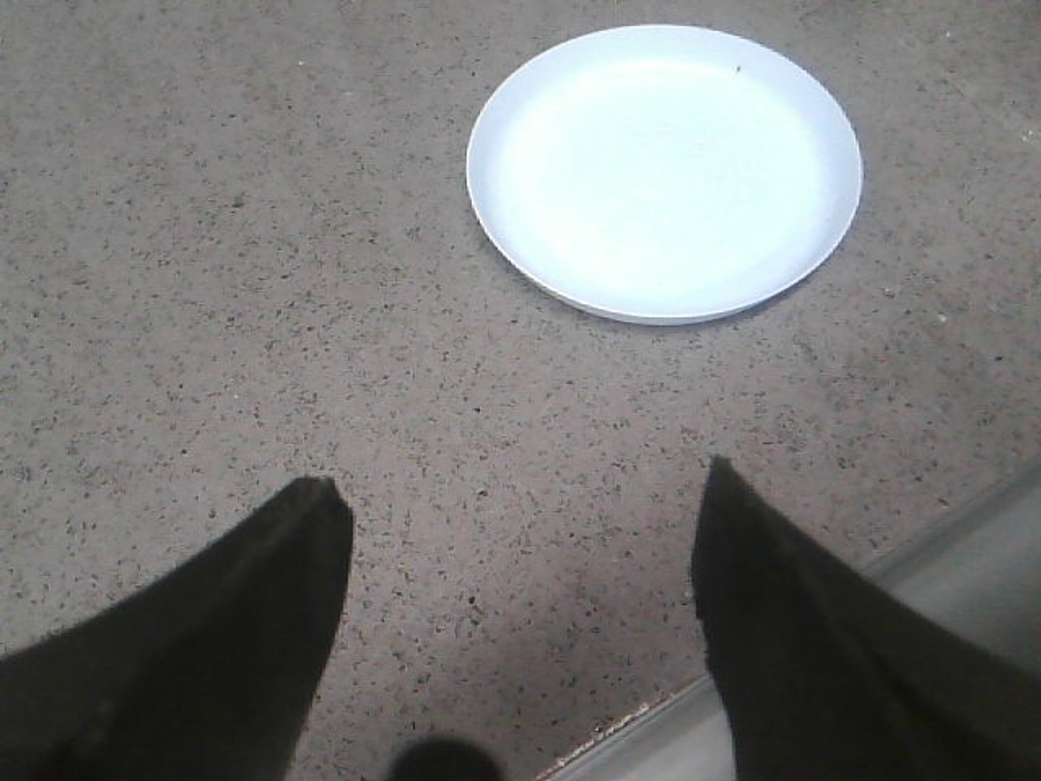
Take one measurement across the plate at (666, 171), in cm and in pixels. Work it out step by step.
Real span ≈ 18.3 cm
Edge pixels: (464, 174), (862, 174)
Span in pixels = 862 − 464 = 398 px
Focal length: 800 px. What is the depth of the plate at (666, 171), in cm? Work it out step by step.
Distance = focal length × real span / span in pixels = 800 × 18.3 / 398 = 36.8 cm
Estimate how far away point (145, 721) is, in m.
0.07
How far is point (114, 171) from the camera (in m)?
0.42
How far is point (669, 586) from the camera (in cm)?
29.8
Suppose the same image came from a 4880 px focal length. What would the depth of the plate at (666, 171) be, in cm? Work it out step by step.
Distance = focal length × real span / span in pixels = 4880 × 18.3 / 398 = 224.4 cm
